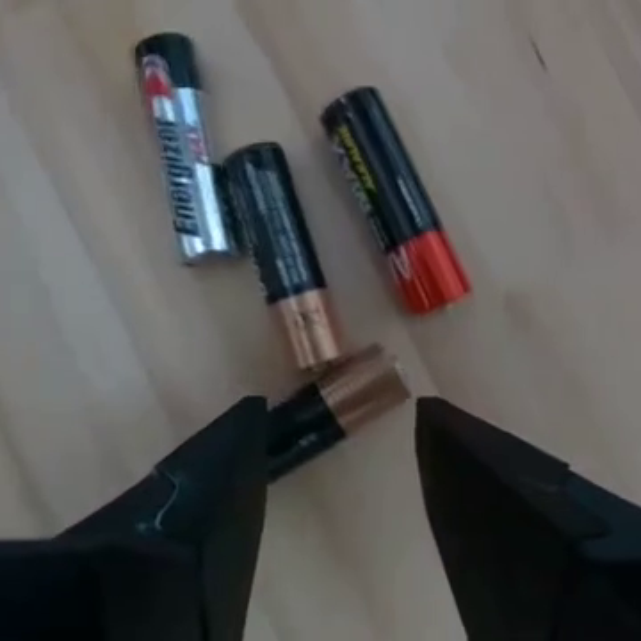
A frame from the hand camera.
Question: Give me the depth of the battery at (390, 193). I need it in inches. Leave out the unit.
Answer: 4.7

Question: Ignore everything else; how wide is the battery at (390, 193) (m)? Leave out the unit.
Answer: 0.013

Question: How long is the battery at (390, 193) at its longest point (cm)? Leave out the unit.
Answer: 4.9

